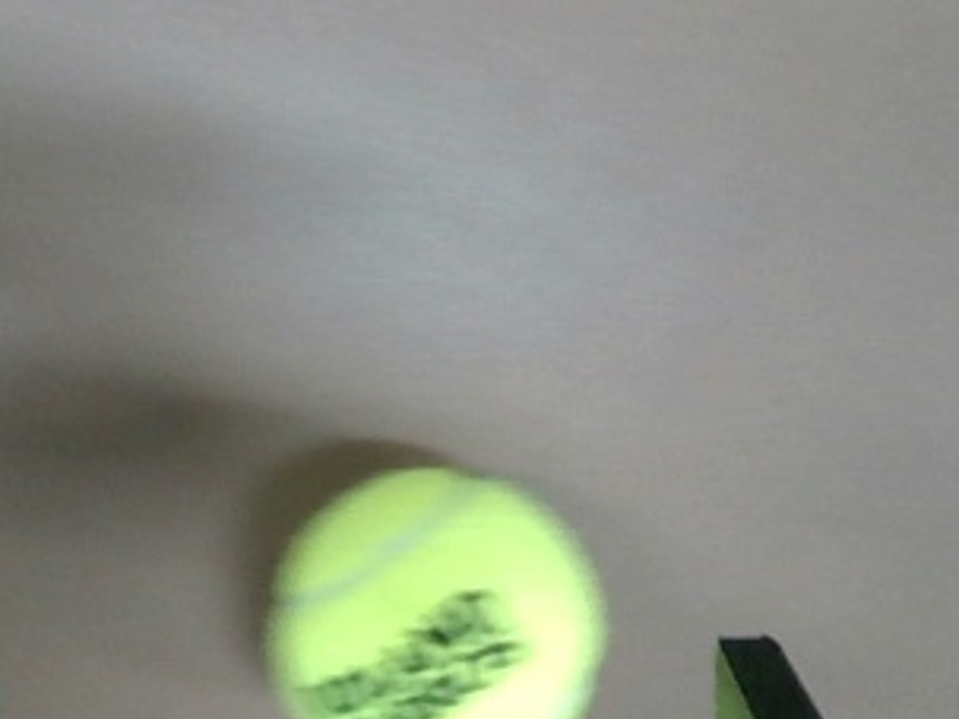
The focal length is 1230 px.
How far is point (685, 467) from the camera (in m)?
0.314
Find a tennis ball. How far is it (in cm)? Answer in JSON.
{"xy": [441, 612], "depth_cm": 23.9}
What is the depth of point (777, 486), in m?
0.319
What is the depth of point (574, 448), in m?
0.307
